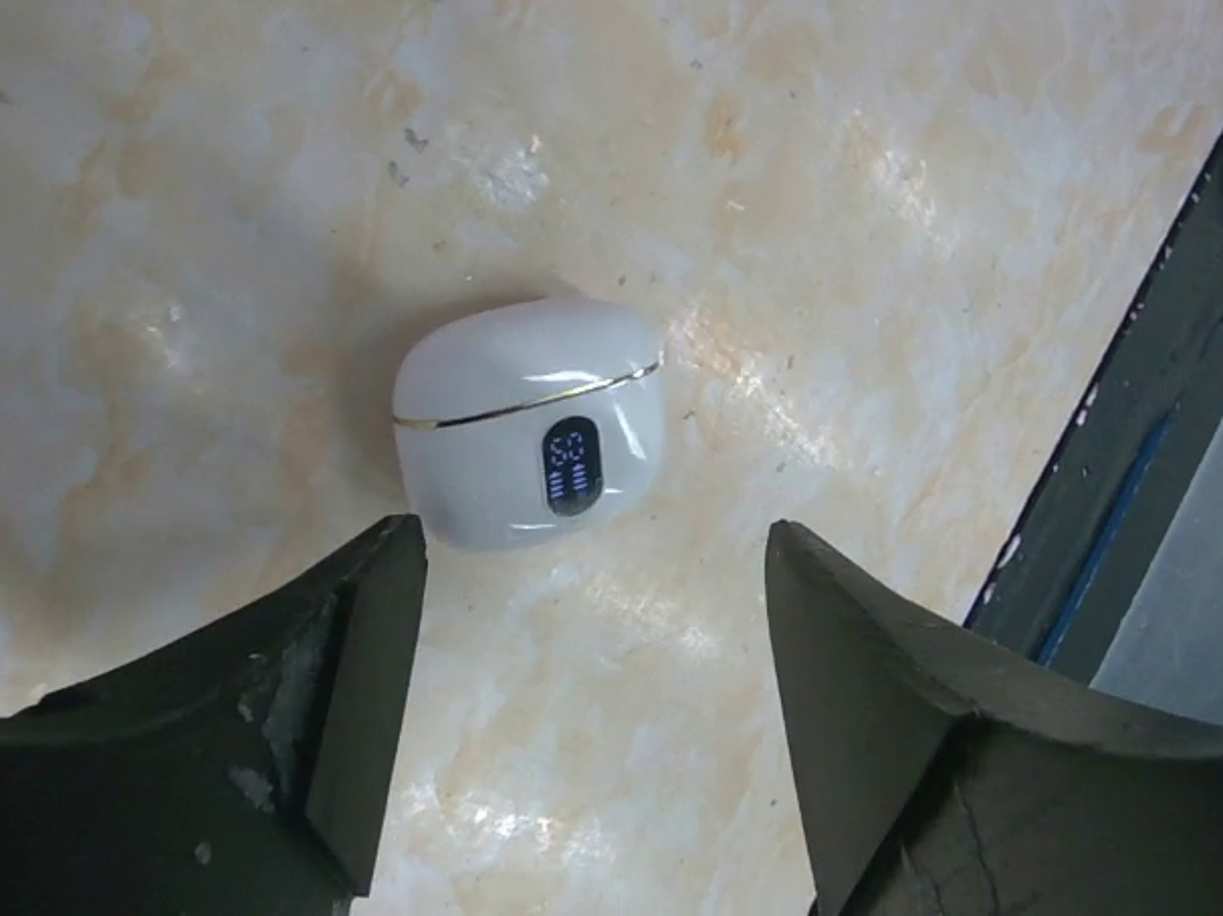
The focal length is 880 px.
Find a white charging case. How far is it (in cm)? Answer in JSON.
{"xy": [527, 386], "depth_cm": 15.2}
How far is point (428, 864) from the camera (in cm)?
19.7
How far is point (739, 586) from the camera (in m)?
0.236
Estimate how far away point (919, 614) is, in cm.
10.2
